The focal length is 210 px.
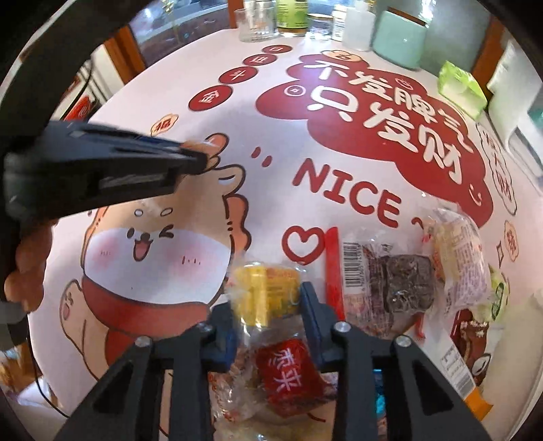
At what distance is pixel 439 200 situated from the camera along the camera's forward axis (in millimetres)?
148

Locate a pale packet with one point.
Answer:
[461,257]

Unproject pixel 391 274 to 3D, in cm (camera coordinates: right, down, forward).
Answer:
(7.6, 2.7, 11.6)

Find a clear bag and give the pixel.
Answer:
(397, 285)

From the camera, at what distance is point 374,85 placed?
0.22 meters

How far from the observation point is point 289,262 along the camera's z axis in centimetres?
13.7

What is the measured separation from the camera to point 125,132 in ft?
0.37

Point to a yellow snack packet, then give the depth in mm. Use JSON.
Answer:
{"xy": [265, 291], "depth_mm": 95}

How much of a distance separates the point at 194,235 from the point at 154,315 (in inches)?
2.72

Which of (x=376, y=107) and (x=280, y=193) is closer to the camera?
(x=280, y=193)

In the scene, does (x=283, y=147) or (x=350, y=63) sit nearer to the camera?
(x=283, y=147)

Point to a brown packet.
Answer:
(468, 343)

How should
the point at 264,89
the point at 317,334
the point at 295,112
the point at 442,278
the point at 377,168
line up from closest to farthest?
the point at 317,334 → the point at 442,278 → the point at 377,168 → the point at 295,112 → the point at 264,89

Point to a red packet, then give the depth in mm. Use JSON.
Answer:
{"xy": [288, 377], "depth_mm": 85}

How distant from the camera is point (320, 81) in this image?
0.22 meters

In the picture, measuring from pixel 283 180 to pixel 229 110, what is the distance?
0.384ft

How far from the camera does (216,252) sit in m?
0.14

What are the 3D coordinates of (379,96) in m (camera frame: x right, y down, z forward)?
(0.144, -0.185, 0.206)

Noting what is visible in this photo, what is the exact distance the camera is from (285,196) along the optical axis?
155 millimetres

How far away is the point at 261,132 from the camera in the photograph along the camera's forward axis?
0.18 meters

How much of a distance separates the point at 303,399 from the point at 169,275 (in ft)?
0.40
